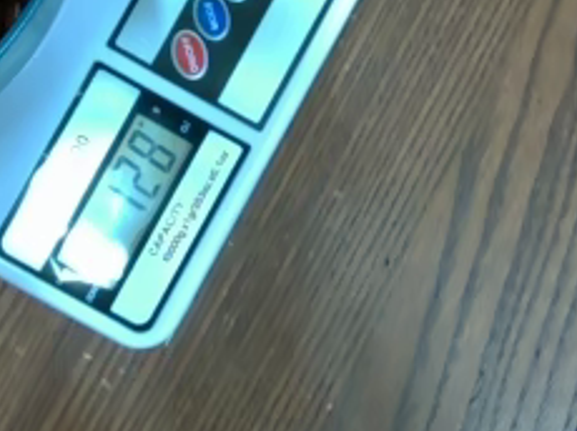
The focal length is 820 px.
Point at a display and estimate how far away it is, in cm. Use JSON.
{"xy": [141, 171], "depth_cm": 25.6}
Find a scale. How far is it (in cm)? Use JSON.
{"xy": [81, 184], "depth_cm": 25.5}
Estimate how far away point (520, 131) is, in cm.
26.9
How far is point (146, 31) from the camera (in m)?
0.258
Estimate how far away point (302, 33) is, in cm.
26.0
